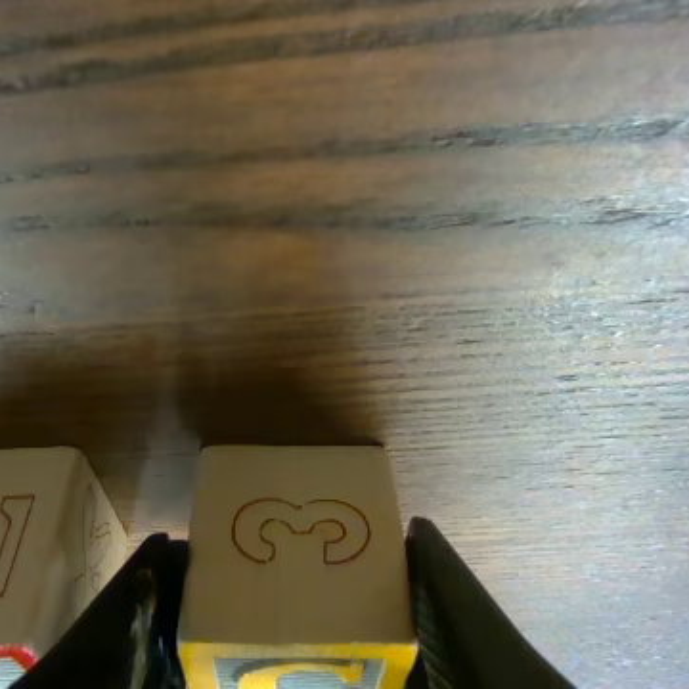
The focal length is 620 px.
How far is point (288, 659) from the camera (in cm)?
7.7
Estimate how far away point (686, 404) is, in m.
0.090
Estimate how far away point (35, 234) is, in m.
0.069
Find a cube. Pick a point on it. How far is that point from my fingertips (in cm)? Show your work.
Where the fingertips would meet: at (268, 566), depth ≈ 9.5 cm
Cube: at (297, 621), depth ≈ 7.6 cm
Ahead = object depth - fingertip depth = 7.6 - 9.5 = -1.9 cm
Right of the fingertips ≈ 0.4 cm
Down from the fingertips ≈ 0.0 cm
Total distance = sqrt(ahead^2 + right^2 + down^2) = sqrt((-1.9)^2 + 0.4^2 + 0.0^2) = 1.9 cm
